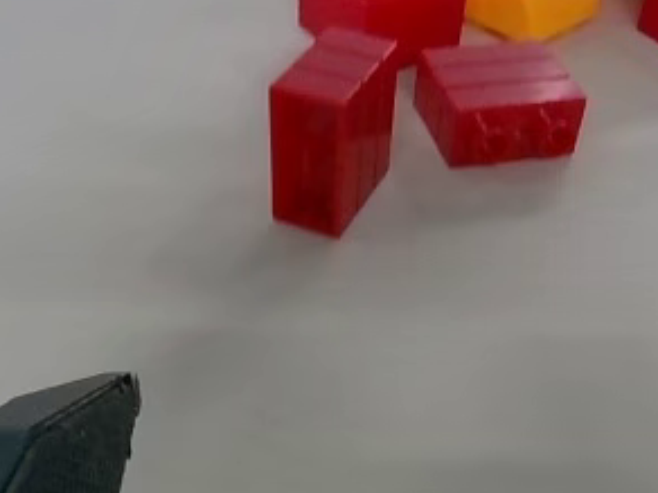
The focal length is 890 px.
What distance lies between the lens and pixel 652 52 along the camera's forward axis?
247 millimetres

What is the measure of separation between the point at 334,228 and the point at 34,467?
0.386 ft

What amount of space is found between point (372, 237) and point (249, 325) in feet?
0.12

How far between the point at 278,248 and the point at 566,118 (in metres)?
0.07

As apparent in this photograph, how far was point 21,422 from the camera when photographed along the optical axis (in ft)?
0.26

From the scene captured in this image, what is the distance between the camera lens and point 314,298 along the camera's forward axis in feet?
0.57

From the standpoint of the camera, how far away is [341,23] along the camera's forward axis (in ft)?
0.75

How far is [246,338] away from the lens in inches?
6.48

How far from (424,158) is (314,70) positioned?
4.2 centimetres

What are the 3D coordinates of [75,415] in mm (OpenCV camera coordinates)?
(-24, 16, 83)

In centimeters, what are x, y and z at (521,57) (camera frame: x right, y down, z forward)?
(4.5, -4.4, 21.1)

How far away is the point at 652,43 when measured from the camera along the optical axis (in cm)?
25.1

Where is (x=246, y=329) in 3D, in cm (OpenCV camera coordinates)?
(-1.5, 1.6, 16.6)

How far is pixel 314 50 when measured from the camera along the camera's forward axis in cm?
18.5

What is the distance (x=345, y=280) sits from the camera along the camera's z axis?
0.18 metres

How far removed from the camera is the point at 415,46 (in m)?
0.23
